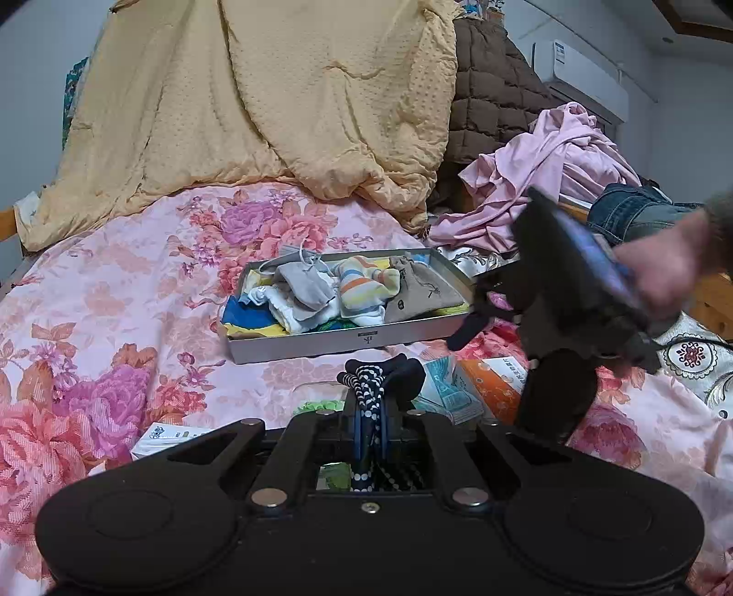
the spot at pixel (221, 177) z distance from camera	27.4 inches
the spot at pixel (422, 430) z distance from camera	3.7 inches
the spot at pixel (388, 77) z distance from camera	33.1 inches
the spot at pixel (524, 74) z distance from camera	32.3 inches
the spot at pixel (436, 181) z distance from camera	34.8 inches
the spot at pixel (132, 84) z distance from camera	27.0 inches
